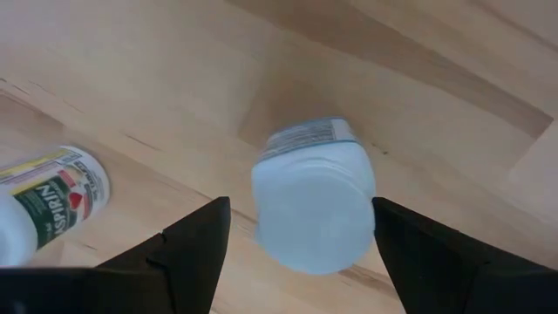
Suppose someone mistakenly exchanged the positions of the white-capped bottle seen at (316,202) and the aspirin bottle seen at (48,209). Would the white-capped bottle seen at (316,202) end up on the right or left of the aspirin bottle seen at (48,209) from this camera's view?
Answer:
left
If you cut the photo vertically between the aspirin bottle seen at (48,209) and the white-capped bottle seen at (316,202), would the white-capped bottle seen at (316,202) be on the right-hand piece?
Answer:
yes
